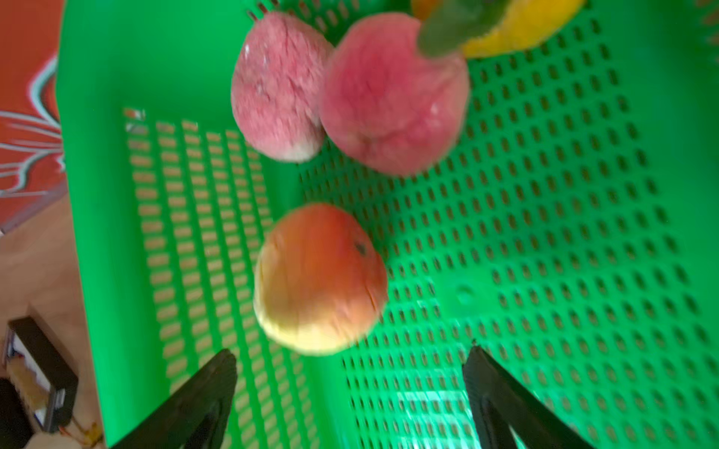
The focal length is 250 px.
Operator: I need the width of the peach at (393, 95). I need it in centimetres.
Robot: Approximately 5.9 centimetres.
